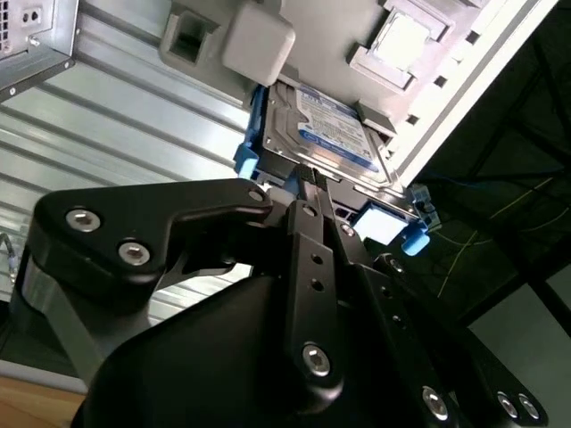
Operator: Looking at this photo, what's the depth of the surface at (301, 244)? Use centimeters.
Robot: It's 9.9 centimeters away.
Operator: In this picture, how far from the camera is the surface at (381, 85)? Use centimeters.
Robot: It's about 30.3 centimeters away.
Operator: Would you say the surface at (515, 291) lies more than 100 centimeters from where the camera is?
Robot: yes
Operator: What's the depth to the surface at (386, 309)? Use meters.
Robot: It's 0.088 meters away.
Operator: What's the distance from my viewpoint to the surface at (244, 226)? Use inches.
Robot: About 4.5 inches from the camera.
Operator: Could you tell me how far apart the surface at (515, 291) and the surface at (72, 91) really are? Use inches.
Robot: They're about 71.9 inches apart.
